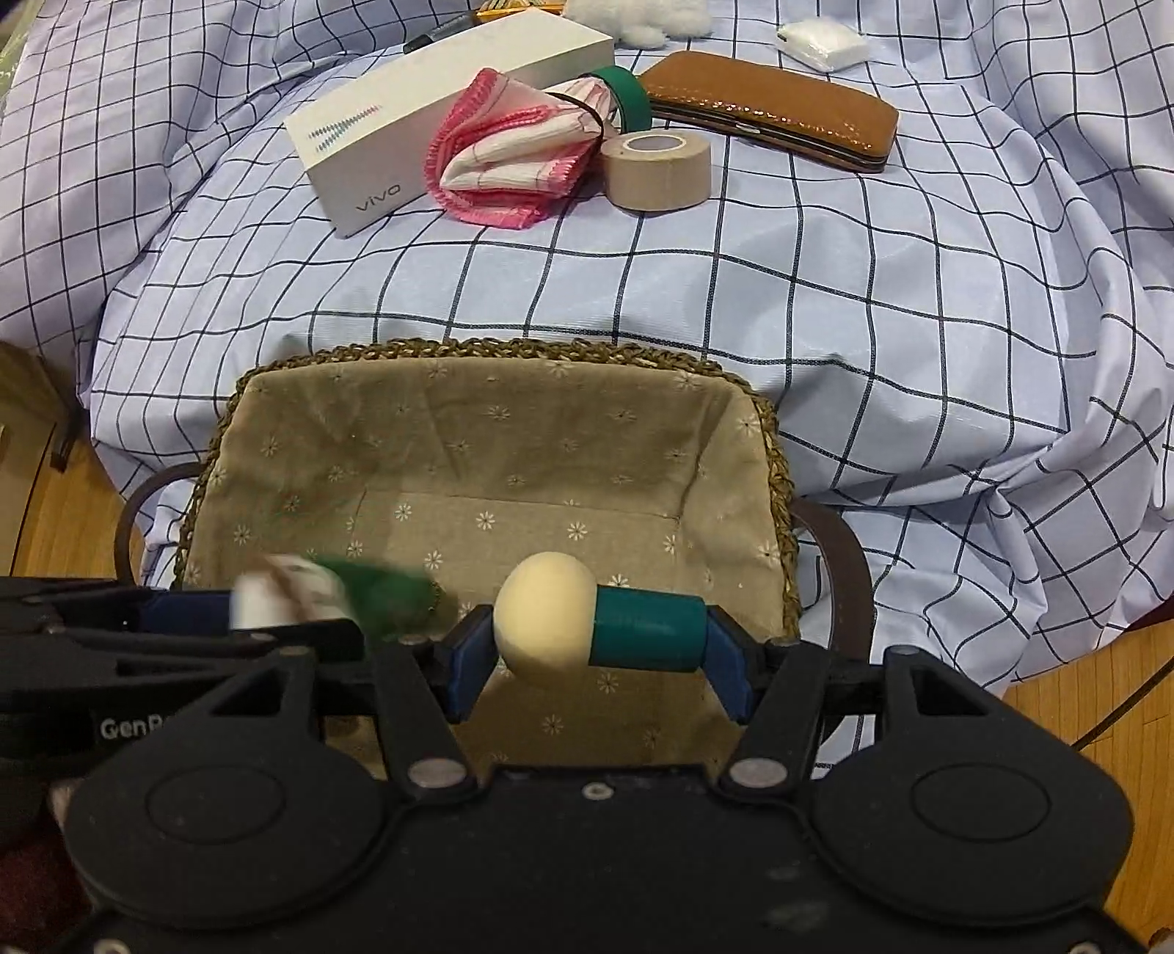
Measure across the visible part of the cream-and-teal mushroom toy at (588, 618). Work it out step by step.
Actual span: about 5.1 cm
Edge pixels: (493, 618), (707, 618)
Apparent span = 707 - 493 = 214 px
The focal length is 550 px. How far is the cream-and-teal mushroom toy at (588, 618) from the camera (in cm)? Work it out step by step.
Depth = focal length * actual span / apparent span = 550 * 5.1 / 214 = 13.1 cm
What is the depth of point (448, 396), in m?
0.21
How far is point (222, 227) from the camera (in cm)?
28.0
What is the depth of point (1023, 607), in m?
0.20
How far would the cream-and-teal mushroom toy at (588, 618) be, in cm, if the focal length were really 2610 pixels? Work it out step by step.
Depth = focal length * actual span / apparent span = 2610 * 5.1 / 214 = 62.2 cm
